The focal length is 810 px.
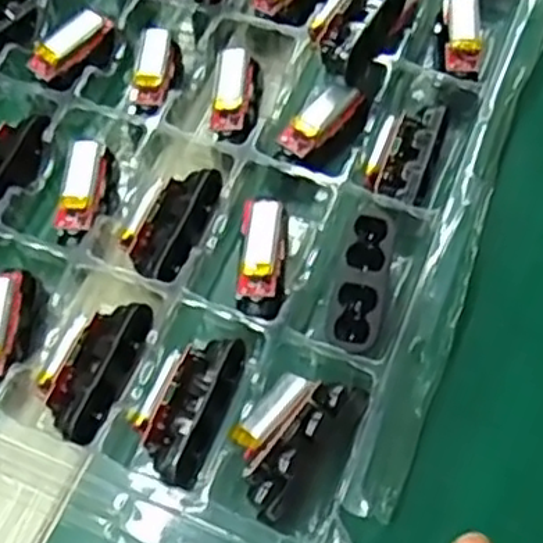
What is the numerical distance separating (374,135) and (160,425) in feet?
0.516

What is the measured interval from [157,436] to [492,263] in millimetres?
162

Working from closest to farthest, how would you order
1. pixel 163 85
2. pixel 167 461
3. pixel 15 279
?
pixel 167 461 < pixel 15 279 < pixel 163 85

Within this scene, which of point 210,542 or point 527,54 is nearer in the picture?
point 210,542

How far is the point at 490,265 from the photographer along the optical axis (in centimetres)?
35.5

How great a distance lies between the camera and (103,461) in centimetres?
28.8

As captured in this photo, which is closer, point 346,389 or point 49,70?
point 346,389

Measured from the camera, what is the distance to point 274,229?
1.085 ft

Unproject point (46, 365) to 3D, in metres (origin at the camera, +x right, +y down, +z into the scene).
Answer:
(-0.089, 0.037, 0.319)

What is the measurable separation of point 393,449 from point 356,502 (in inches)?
1.59

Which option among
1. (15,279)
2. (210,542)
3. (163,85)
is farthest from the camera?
(163,85)

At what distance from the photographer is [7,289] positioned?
324 millimetres

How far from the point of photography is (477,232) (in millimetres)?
358

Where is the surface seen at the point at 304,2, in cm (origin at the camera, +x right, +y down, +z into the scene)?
(1.6, -13.2, 40.1)

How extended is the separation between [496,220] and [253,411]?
0.144 meters

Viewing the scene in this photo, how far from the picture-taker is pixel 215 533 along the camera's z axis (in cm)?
27.3

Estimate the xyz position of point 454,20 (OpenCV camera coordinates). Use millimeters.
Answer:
(87, -119, 388)

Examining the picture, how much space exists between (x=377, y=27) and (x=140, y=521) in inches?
8.96

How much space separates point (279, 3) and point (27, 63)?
125 mm

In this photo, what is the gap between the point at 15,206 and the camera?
0.366 meters

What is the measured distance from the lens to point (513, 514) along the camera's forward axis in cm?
32.7

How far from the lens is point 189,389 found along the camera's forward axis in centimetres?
31.4
